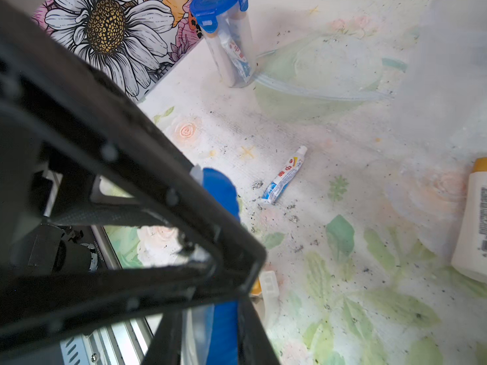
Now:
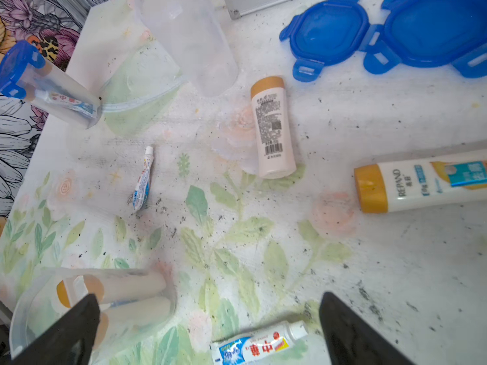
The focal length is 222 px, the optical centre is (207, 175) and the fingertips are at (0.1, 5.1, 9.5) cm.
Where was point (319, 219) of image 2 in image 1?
out of view
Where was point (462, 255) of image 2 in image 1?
out of view
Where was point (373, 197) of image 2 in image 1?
out of view
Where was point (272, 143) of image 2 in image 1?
out of view
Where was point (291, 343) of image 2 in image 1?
out of view
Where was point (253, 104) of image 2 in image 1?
[477, 179]
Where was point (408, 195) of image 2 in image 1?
out of view
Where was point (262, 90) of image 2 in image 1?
out of view
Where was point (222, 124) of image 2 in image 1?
[408, 173]
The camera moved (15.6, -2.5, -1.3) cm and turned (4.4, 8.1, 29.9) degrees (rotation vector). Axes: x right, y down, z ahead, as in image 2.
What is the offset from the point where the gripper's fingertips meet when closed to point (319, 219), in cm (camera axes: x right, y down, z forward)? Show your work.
Same point in image 1: out of view, so can't triangulate
Estimated depth ≈ 23.2 cm
Right of the camera ≈ 11.7 cm
Down from the camera ≈ 4.3 cm
Offset = (right, down, depth) - fingertips = (11.7, 4.3, 23.2) - (0.1, 5.1, 9.5) = (11.6, -0.8, 13.7) cm
Would the fingertips close on that exact spot? no
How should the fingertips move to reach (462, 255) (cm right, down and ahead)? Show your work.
Same point in image 1: out of view, so can't triangulate
Estimated depth ≈ 18.0 cm
Right of the camera ≈ 20.7 cm
Down from the camera ≈ 6.0 cm
Offset = (right, down, depth) - fingertips = (20.7, 6.0, 18.0) - (0.1, 5.1, 9.5) = (20.6, 0.9, 8.5) cm
Would the fingertips close on that exact spot? no
